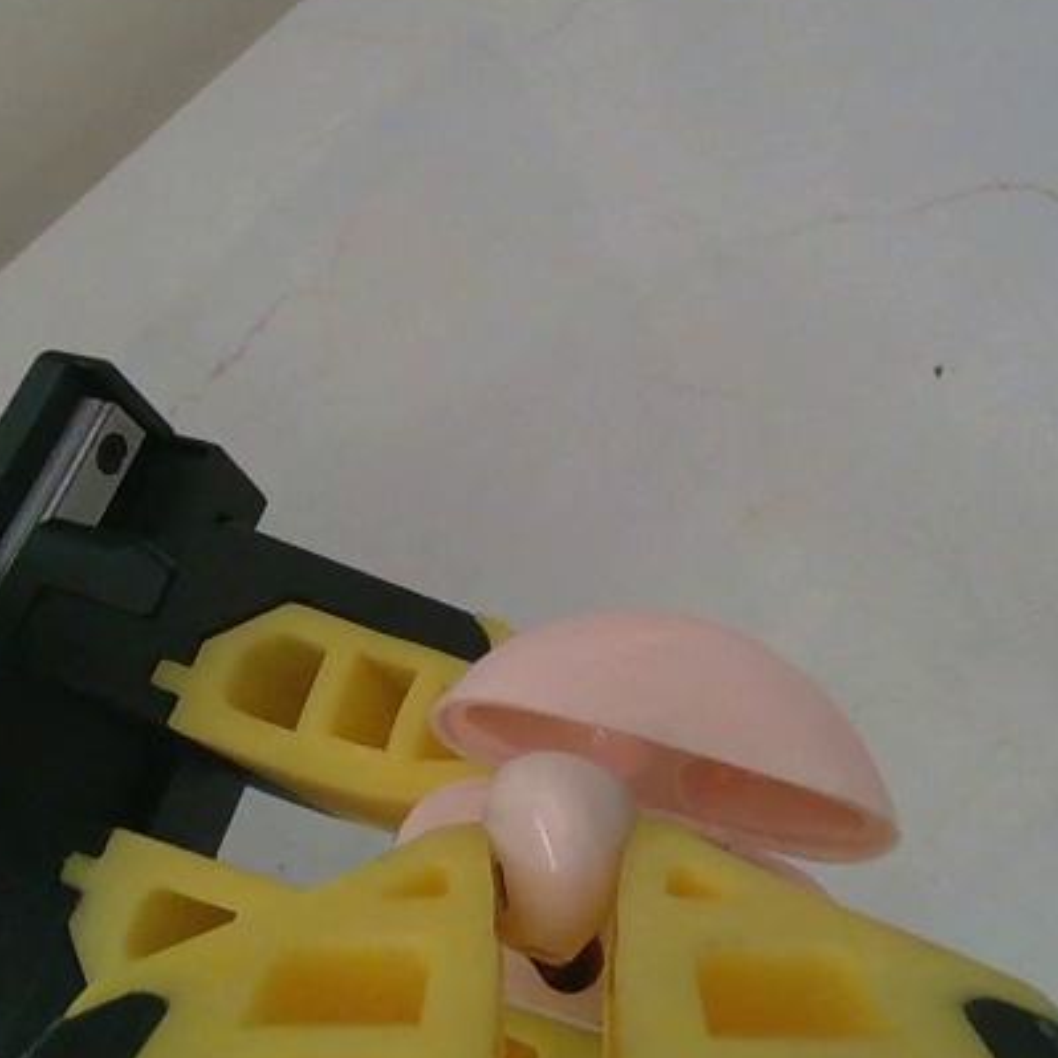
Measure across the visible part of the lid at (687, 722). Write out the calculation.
True size ≈ 4.1 cm
Edge pixels: (485, 657), (884, 786)
Apparent size = √((884 - 485)² + (786 - 657)²) = 419 px
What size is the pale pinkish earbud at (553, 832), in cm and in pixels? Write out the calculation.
True size ≈ 1.6 cm
Edge pixels: (525, 949), (573, 756)
Apparent size = √((573 - 525)² + (949 - 756)²) = 199 px
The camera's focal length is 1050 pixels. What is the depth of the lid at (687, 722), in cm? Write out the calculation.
Distance from the camera = focal length · true size / apparent size = 1050 · 4.1 / 419 = 10.3 cm
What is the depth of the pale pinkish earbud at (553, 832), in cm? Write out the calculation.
Distance from the camera = focal length · true size / apparent size = 1050 · 1.6 / 199 = 8.4 cm
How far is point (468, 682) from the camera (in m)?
0.103
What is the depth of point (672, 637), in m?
0.102
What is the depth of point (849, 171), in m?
0.341
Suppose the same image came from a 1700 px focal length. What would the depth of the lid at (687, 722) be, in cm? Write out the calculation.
Distance from the camera = focal length · true size / apparent size = 1700 · 4.1 / 419 = 16.6 cm
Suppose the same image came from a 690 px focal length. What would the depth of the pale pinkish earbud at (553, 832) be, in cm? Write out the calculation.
Distance from the camera = focal length · true size / apparent size = 690 · 1.6 / 199 = 5.5 cm
